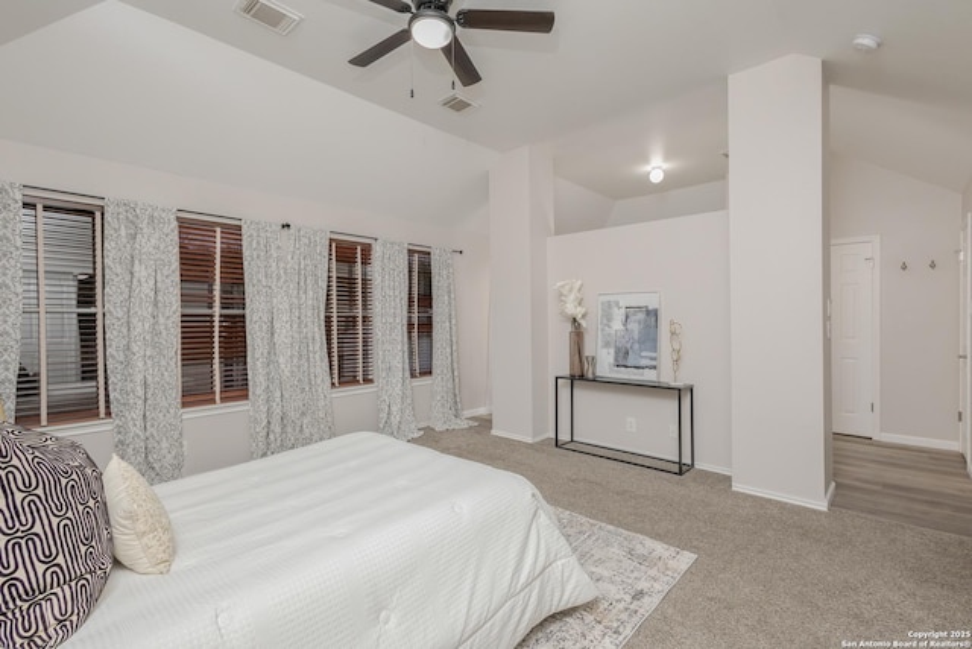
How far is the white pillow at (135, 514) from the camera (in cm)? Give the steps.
Edge pixels: (120, 457), (138, 573)
True size ≈ 35.1 cm
Size in the image = sqrt((138 - 120)^2 + (573 - 457)^2) = 117 px
Focal length ≈ 450 px
Distance from the camera = focal length * true size / size in the image = 450 * 35.1 / 117 = 135.0 cm
